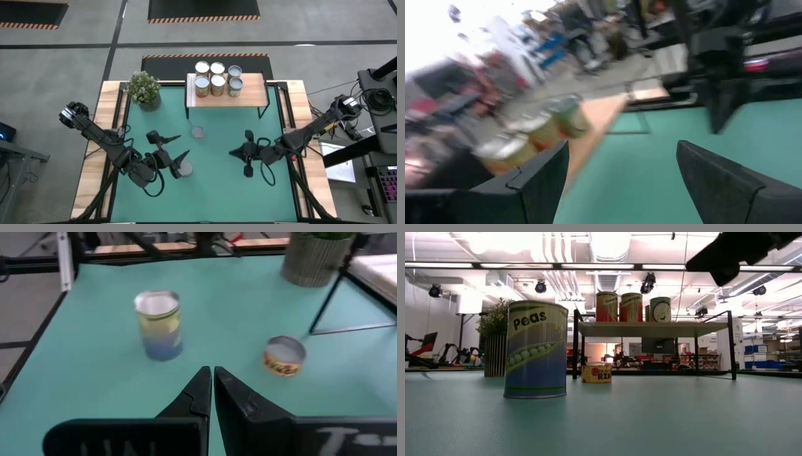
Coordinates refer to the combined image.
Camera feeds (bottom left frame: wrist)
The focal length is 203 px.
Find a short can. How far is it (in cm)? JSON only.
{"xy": [285, 356], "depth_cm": 31.1}
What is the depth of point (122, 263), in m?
0.585
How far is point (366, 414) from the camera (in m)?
0.273
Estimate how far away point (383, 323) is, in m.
0.403
